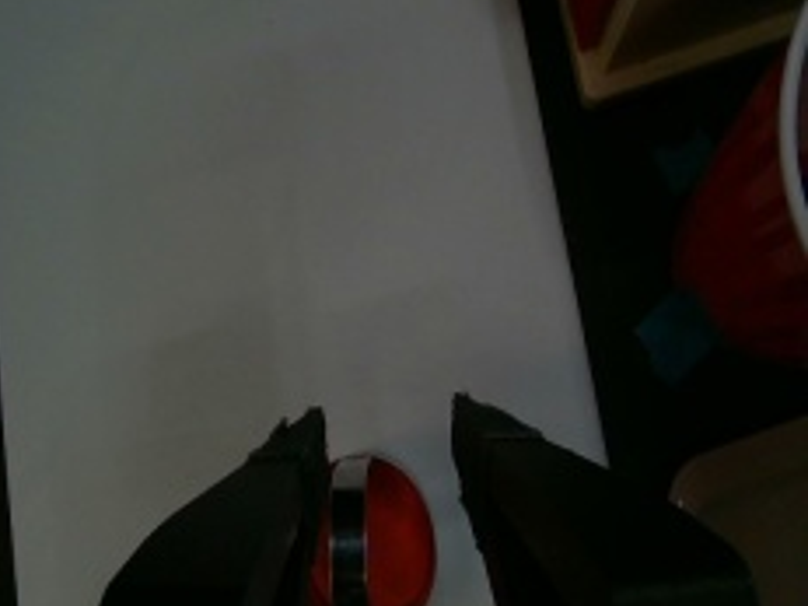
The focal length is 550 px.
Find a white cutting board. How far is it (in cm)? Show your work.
Position in the image: (243, 176)
Opposite edges: (0, 366), (575, 320)
Apparent size = sqrt((575 - 0)^2 + (366 - 320)^2) = 577 px
Real size ≈ 26.5 cm
Depth = focal length * real size / apparent size = 550 * 26.5 / 577 = 25.3 cm
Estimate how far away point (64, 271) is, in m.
0.259
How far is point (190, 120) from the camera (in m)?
0.258
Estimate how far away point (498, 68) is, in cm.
24.2
